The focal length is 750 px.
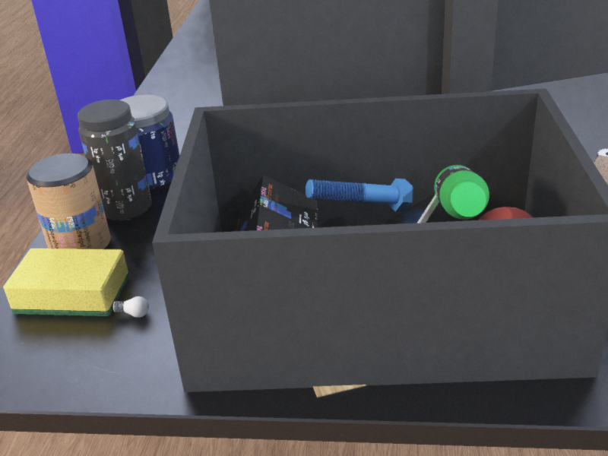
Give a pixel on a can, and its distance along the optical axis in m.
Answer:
(68, 202), 0.844 m

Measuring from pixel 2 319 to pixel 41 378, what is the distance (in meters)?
0.116

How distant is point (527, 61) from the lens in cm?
95.4

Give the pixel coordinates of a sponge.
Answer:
(68,282)

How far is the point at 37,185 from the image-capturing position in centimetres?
83.3

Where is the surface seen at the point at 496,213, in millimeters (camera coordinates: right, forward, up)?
(185, 723, 14)

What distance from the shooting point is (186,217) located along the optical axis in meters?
0.697

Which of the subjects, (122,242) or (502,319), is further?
(122,242)

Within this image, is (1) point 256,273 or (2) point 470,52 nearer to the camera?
(1) point 256,273

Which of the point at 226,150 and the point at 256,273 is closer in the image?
the point at 256,273

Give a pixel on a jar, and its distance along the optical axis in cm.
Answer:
[115,158], 90.6 cm

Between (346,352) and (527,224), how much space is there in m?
0.195

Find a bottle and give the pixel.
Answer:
(461, 191)

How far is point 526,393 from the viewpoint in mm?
674

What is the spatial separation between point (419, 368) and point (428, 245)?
0.444 feet

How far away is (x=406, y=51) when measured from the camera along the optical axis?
2.982 ft

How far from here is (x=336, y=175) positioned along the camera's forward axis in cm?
85.7

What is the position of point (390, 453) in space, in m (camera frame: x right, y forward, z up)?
(0.181, 1.580, -0.473)

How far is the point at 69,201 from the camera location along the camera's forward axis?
2.767 feet

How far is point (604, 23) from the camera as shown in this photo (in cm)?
94.9

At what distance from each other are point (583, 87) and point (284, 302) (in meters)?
0.789
